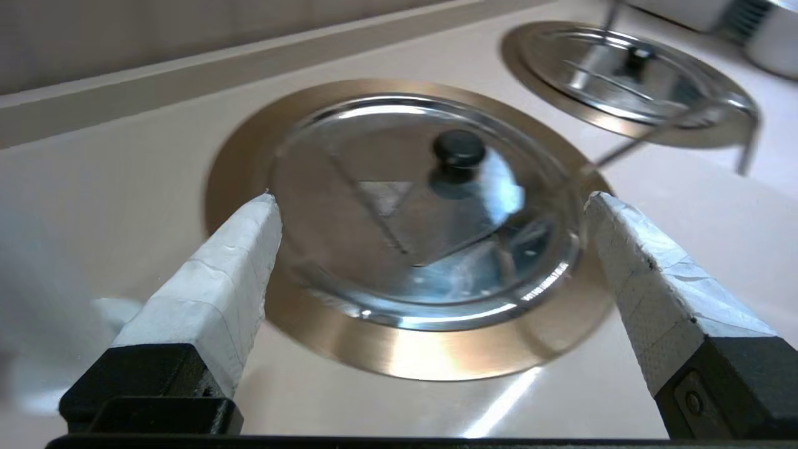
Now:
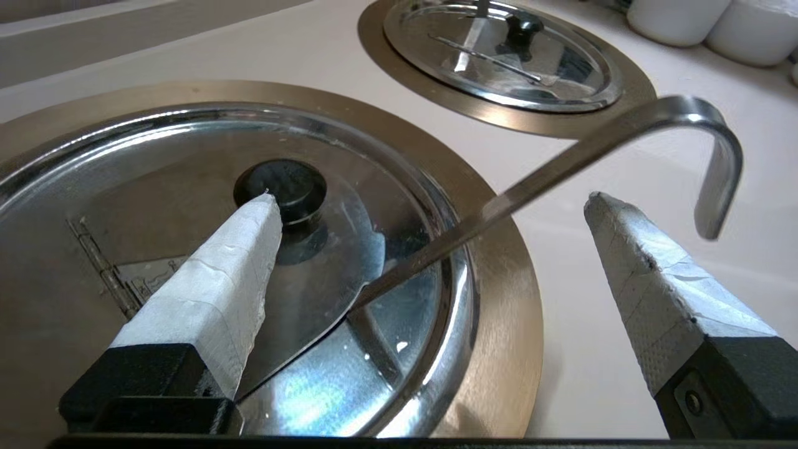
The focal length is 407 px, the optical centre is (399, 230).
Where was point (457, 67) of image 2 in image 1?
[577, 83]
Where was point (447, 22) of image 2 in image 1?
[570, 47]
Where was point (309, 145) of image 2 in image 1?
[468, 127]
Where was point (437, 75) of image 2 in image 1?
[560, 87]
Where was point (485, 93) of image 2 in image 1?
[600, 105]
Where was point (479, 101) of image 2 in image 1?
[595, 111]
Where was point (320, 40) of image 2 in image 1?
[471, 55]
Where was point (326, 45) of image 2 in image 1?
[476, 59]
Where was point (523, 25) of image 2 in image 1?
[640, 53]
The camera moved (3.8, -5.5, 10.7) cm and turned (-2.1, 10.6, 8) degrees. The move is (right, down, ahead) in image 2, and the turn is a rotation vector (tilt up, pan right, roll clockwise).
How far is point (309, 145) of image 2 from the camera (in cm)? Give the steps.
In image 1: (468, 127)
Lens distortion: small
Without the rotation = (468, 127) rotated by (2.1, -10.6, -8) degrees = (377, 109)
Shift in x = 377 − 309 = 68 px
Pixels from centre = 377 − 399 = -22 px
Depth = (focal length × move right − pixels from centre × move ahead) ÷ shift = (407 × 3.8 − (-22) × 10.7) ÷ 68 = (1546.6 − (-235.4)) ÷ 68 = 1782 ÷ 68 = 26.2 cm
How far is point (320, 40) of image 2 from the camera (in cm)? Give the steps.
In image 1: (471, 55)
Lens distortion: small
Without the rotation = (471, 55) rotated by (2.1, -10.6, -8) degrees = (370, 36)
Shift in x = 370 − 320 = 50 px
Pixels from centre = 370 − 399 = -29 px
Depth = (focal length × move right − pixels from centre × move ahead) ÷ shift = (407 × 3.8 − (-29) × 10.7) ÷ 50 = (1546.6 − (-310.3)) ÷ 50 = 1856.9 ÷ 50 = 37.1 cm
